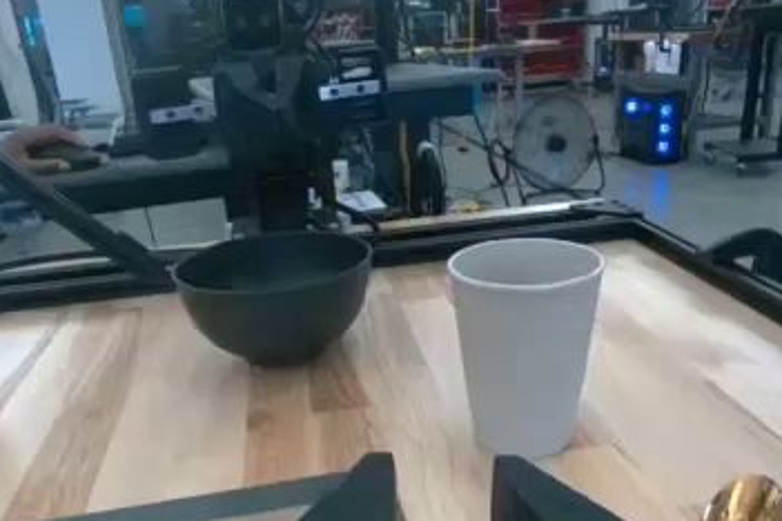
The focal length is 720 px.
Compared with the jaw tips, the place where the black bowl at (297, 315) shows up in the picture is higher.
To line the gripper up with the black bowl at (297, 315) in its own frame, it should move 0.067 m to the left and 0.093 m down.
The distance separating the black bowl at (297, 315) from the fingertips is 0.403 m.
